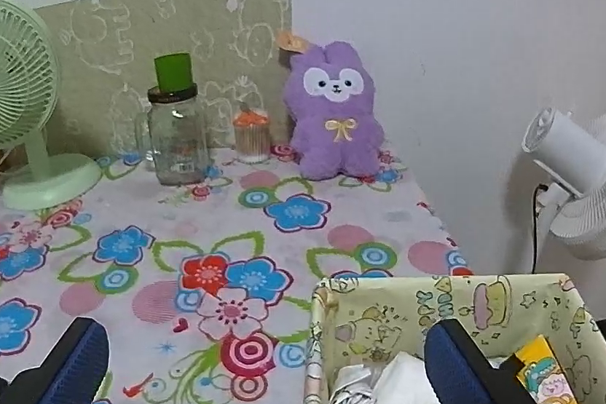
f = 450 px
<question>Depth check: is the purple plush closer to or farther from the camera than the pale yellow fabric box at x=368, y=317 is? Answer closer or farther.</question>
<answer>Farther.</answer>
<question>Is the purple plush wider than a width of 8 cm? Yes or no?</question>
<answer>Yes.</answer>
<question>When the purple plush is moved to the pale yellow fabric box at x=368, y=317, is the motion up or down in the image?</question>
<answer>Down.</answer>
